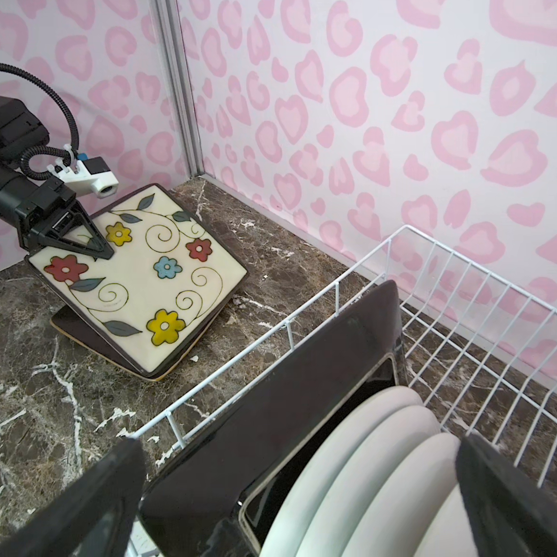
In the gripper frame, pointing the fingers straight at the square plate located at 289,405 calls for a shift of 0.7 cm left and 6.5 cm down.
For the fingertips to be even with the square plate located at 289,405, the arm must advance 7.6 cm.
